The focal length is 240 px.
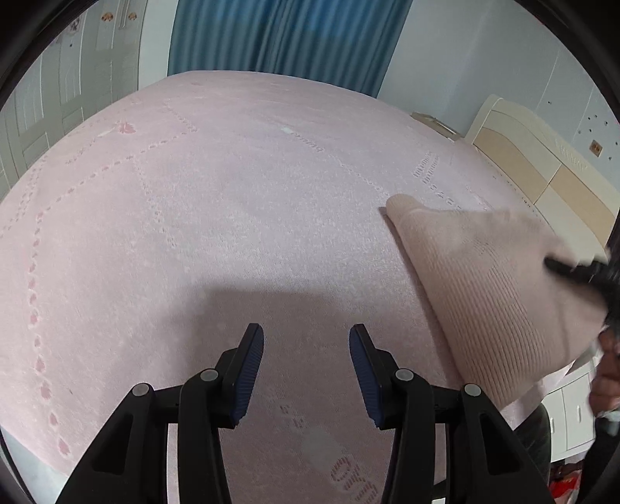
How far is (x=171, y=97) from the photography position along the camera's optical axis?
532mm

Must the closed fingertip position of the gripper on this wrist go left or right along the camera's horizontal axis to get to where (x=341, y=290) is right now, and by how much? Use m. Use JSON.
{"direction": "right", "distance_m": 0.032}

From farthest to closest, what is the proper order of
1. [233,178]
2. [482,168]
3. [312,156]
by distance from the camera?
1. [482,168]
2. [312,156]
3. [233,178]

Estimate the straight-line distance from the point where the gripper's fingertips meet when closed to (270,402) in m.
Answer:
0.06

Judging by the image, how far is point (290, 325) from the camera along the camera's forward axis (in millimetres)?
187

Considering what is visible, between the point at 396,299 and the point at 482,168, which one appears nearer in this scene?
the point at 396,299

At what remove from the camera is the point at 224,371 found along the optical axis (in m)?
0.08

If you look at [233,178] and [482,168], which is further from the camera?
[482,168]

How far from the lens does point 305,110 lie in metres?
0.60

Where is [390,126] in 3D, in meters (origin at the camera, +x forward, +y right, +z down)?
(0.760, 0.323, -0.554)

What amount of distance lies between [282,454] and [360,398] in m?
0.07

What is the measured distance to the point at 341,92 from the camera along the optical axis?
1.08 meters

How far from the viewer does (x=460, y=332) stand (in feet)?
0.62

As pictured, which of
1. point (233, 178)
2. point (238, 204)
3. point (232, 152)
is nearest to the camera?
point (238, 204)

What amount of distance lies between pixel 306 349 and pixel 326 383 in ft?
0.10

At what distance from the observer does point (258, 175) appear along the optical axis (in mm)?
309

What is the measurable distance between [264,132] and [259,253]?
0.34 meters

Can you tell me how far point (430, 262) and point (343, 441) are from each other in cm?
19.9

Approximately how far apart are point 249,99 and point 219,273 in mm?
654

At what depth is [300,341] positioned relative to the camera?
17.9cm

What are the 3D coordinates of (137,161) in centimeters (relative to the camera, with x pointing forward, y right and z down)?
(29.1, -27.8, -17.9)

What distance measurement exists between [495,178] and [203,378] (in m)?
1.44

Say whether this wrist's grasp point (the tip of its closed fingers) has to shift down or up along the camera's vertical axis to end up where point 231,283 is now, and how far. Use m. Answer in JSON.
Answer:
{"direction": "up", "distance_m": 0.023}

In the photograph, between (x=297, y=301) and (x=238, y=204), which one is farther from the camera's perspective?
(x=238, y=204)

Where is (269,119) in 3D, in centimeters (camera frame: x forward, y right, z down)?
(48.2, -8.8, -35.6)

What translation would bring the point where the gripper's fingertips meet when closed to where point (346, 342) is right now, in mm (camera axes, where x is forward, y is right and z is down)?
(56, 32, 24)

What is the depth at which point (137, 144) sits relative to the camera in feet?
1.06
